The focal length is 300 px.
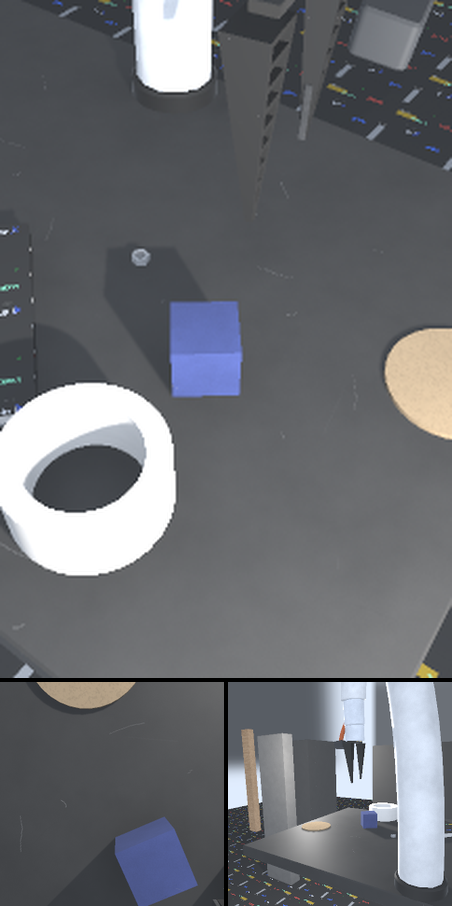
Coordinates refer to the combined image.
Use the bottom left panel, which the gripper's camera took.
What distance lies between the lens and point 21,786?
263mm

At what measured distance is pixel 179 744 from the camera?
0.256 metres

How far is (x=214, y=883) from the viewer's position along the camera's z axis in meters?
0.269

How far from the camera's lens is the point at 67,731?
257 millimetres

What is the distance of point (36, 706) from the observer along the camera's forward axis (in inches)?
10.03

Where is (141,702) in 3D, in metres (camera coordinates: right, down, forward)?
(0.025, -0.077, 0.252)

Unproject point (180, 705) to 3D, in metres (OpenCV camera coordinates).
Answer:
(0.057, -0.074, 0.252)

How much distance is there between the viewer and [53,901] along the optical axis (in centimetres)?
27.4

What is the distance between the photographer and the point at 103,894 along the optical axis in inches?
10.73

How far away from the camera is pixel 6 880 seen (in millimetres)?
273

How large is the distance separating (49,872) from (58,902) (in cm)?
3.0
